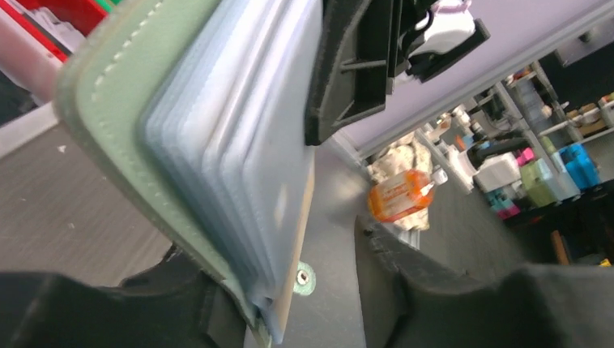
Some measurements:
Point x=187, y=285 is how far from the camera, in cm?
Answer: 6.9 centimeters
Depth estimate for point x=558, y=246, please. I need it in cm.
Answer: 279.4 centimeters
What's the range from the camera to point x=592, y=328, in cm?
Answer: 3.0 centimeters
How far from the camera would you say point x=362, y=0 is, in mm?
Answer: 140 millimeters
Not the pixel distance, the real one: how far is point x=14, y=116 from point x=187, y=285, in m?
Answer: 0.475 meters
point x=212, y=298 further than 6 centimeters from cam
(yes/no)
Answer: yes
